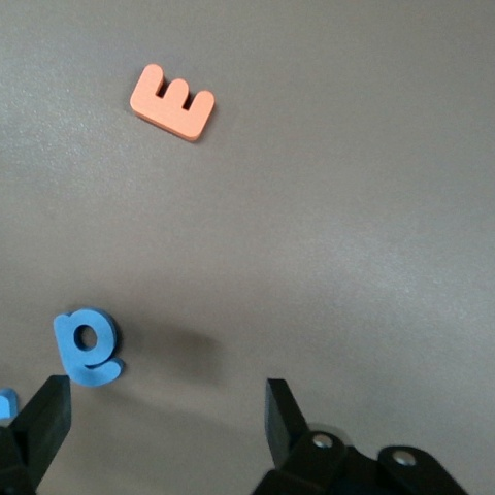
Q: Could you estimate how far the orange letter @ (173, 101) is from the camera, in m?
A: The distance from the camera to the orange letter @ (173, 101) is 0.162 metres.
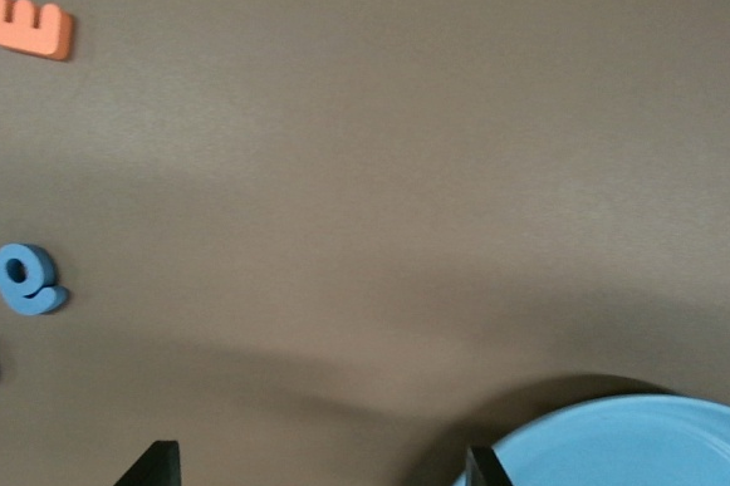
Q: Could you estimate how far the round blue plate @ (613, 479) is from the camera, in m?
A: The distance from the camera to the round blue plate @ (613, 479) is 0.227 metres.
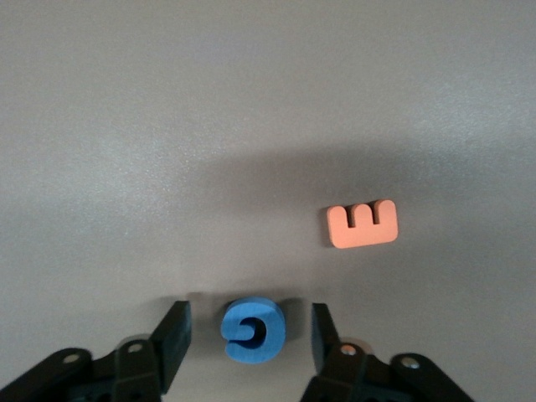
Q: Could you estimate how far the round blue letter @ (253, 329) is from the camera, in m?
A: The distance from the camera to the round blue letter @ (253, 329) is 0.160 metres.
